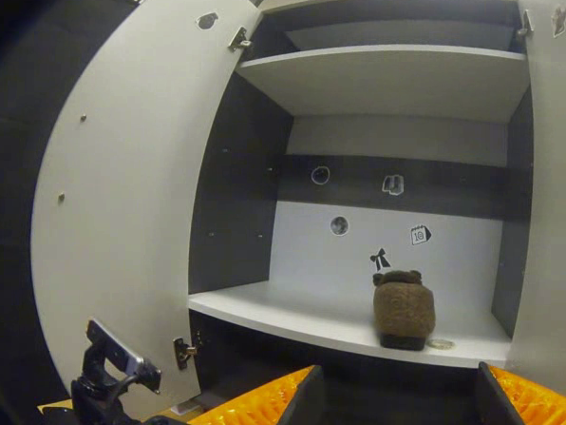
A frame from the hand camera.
Of the two, the white shelf at (285, 308) and pixel (294, 355), the farther is pixel (294, 355).
Relative to the camera, pixel (432, 23) sits at a depth of 0.42 m.
Measured from the camera, pixel (148, 240) is 0.39 m away.
